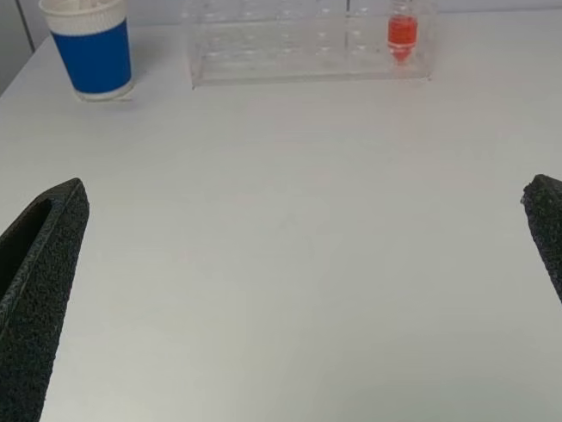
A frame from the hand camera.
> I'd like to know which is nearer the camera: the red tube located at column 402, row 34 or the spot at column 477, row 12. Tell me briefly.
Looks like the red tube located at column 402, row 34.
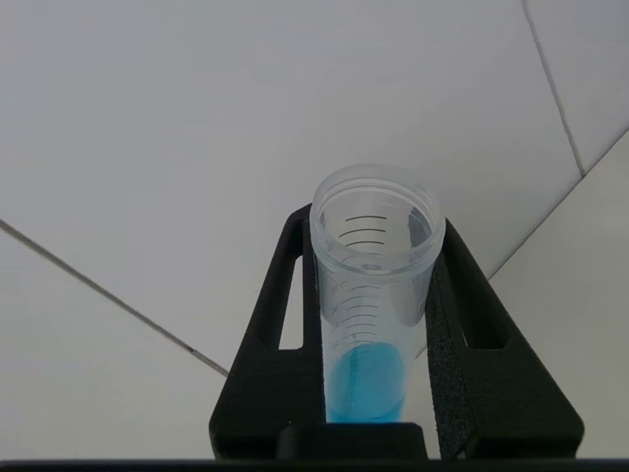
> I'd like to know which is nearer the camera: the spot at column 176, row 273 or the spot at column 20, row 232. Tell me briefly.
Looks like the spot at column 20, row 232.
